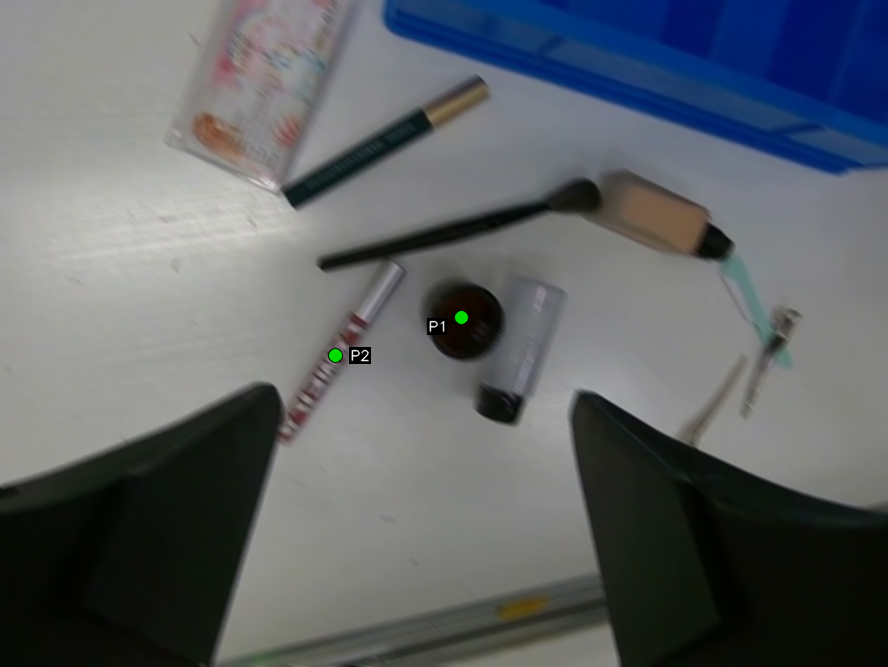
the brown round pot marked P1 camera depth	0.32 m
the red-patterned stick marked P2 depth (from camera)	0.33 m
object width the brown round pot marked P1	0.05 m
